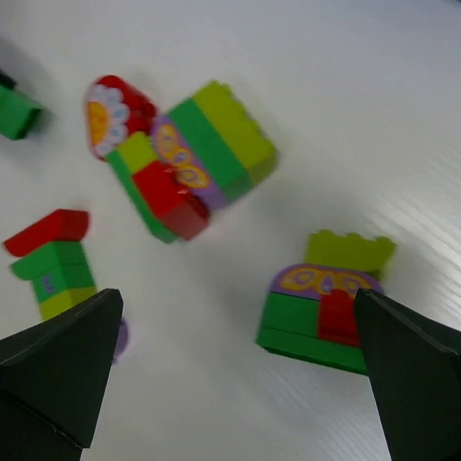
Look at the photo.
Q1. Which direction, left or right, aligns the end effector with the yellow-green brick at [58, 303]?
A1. Left.

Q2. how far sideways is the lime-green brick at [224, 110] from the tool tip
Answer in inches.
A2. Left: 0.3 in.

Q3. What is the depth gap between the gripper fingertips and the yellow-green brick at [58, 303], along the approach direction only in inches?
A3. Roughly 2.9 in.

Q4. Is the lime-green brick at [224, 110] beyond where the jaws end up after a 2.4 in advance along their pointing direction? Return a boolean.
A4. True

